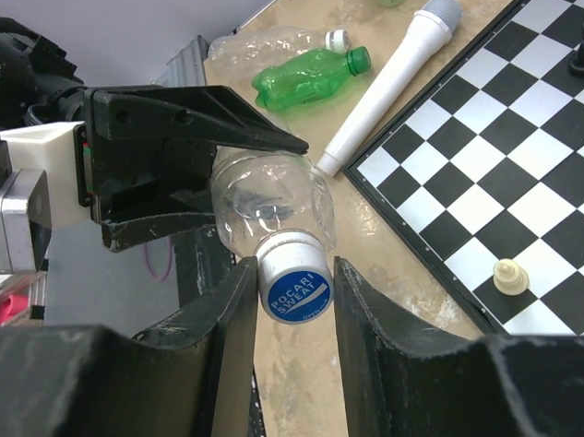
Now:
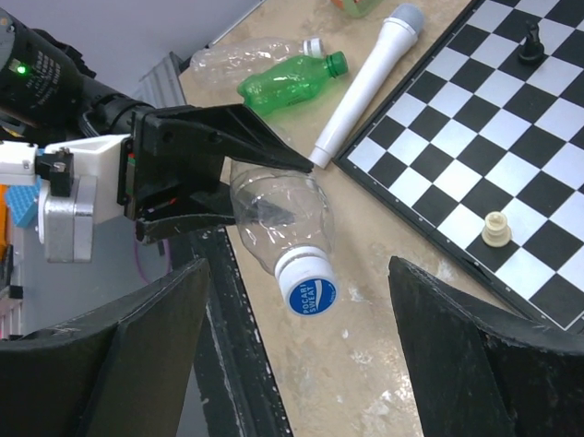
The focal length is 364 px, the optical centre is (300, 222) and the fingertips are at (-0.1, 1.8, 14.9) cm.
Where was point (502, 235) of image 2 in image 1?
[514, 285]
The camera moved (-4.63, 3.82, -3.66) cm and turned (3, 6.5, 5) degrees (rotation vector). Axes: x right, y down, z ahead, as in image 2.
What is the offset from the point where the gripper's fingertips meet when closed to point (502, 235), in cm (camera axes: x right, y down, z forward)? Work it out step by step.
In image 1: (514, 285)
Lens distortion: small
With the camera's turn undone = (514, 285) rotated by (-3, -6.5, -5) degrees = (468, 284)
Parallax in y = 284 - 235 = 49 px
Pixels from centre = 284 - 222 = 62 px
Depth = (focal length * move down - pixels from centre * move ahead) / parallax = (364 * 3.82 - 62 * (-3.66)) / 49 = (1390.48 - (-226.92)) / 49 = 1617.4 / 49 = 33.0 cm
Right of the camera = (x - centre x) * depth / focal length = (502 - 300) * 33.0 / 364 = 18.3 cm
Down from the camera = (y - centre y) * depth / focal length = (235 - 222) * 33.0 / 364 = 1.2 cm
From the fingertips = (right, down, depth) - fingertips = (18.3, 1.2, 33.0) - (-0.1, 1.8, 14.9) = (18.4, -0.6, 18.1) cm
Between the fingers? no
